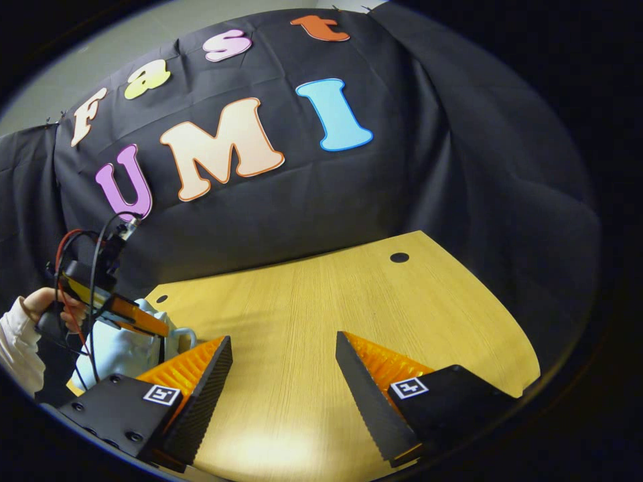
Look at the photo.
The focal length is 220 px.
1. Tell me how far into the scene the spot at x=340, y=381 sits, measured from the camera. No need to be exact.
Roughly 28 cm.
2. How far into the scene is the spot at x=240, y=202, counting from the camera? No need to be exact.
Around 62 cm.
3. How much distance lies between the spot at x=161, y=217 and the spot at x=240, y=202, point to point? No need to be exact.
Straight line: 30 cm.
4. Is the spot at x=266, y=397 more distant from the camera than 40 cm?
no
